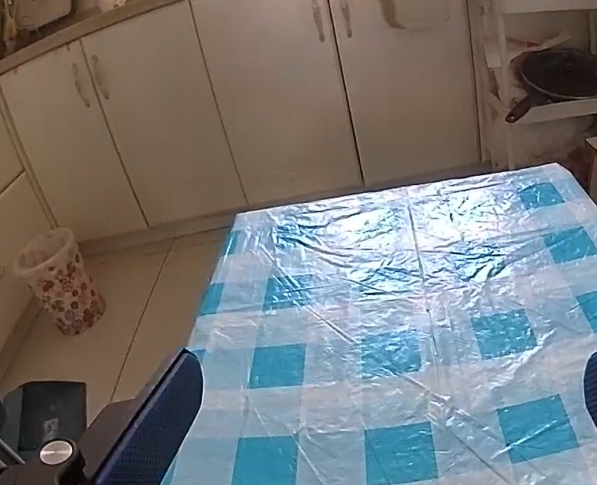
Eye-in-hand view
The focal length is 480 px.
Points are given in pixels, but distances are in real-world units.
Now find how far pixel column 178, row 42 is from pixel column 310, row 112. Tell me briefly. About 1.4 feet, straight-line.
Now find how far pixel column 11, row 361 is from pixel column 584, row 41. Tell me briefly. About 6.5 feet, straight-line.
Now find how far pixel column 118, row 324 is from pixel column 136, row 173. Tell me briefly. About 1.6 feet, straight-line.
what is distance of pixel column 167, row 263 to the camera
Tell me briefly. Approximately 5.0 feet.
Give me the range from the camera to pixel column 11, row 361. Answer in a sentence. It's about 4.2 feet away.
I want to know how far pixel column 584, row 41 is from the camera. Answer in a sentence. It's about 3.6 feet away.
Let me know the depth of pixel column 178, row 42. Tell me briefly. Roughly 4.0 feet.
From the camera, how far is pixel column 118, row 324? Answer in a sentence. It's about 4.3 feet away.
